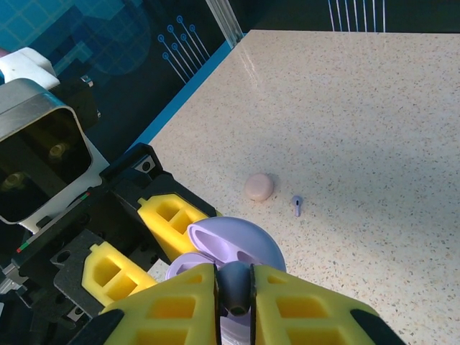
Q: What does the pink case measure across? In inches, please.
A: About 1.9 inches.
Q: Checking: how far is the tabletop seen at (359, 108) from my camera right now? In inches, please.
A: About 18.9 inches.
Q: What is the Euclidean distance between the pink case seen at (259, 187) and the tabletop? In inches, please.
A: About 8.7 inches.
